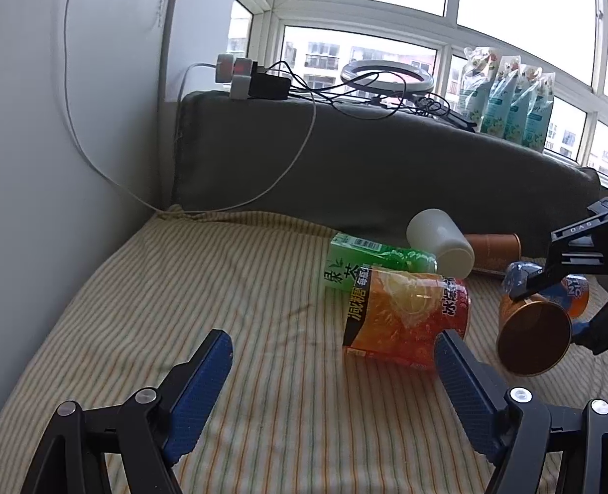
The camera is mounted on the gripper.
depth at pixel 460,392 - 8.0 centimeters
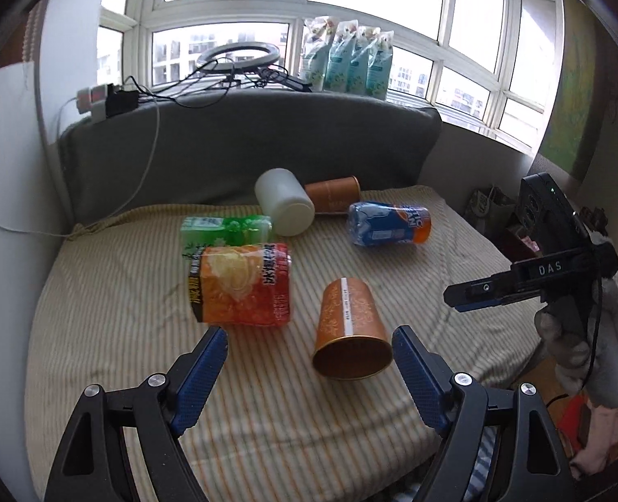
depth at pixel 351,71 - 54.3 centimeters
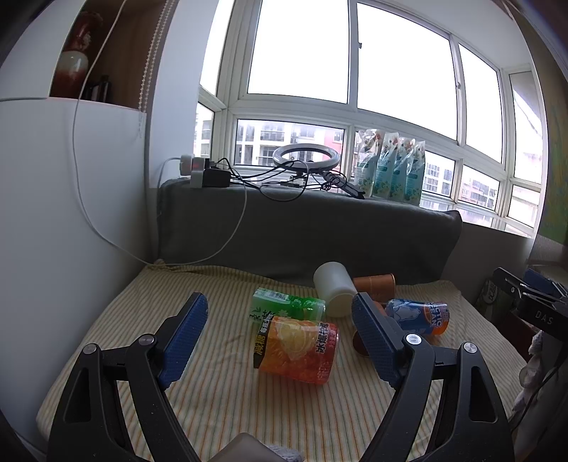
depth at pixel 293,165 - 70.6 centimeters
